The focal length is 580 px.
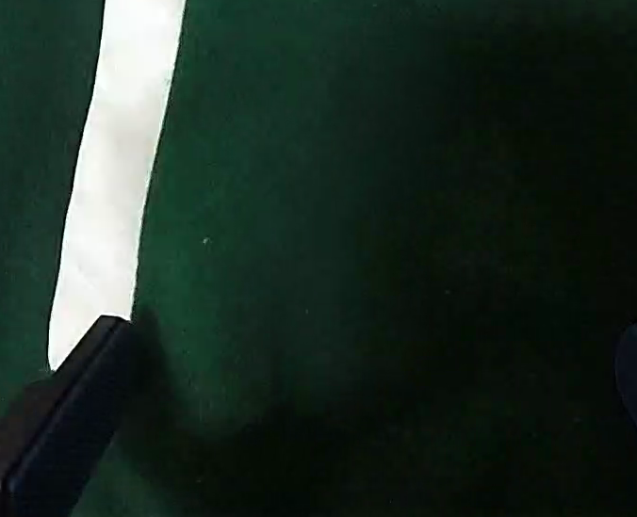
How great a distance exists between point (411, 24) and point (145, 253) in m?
0.074

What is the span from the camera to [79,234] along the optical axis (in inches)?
5.05

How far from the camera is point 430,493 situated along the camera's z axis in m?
0.109

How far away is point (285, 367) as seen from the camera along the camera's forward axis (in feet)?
0.376

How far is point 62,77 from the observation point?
5.10 inches

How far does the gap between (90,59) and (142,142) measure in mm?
28

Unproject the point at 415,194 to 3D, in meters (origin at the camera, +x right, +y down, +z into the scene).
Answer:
(0.018, -0.012, 0.107)

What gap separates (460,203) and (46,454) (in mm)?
85

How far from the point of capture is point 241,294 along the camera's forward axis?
116 millimetres

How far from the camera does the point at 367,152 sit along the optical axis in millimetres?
109

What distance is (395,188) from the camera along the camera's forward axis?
0.353 feet

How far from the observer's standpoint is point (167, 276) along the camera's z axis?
0.121m

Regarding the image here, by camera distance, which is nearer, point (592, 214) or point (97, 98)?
point (592, 214)

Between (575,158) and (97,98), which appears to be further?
(97,98)

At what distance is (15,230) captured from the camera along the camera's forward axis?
13.4 cm

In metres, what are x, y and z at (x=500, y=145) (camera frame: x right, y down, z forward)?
(0.034, -0.021, 0.102)

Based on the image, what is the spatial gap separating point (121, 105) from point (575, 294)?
10.6 centimetres

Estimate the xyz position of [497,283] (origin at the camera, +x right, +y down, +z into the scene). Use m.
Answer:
(0.033, 0.005, 0.104)

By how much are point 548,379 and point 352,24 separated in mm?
80

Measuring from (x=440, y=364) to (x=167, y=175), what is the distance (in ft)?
0.226
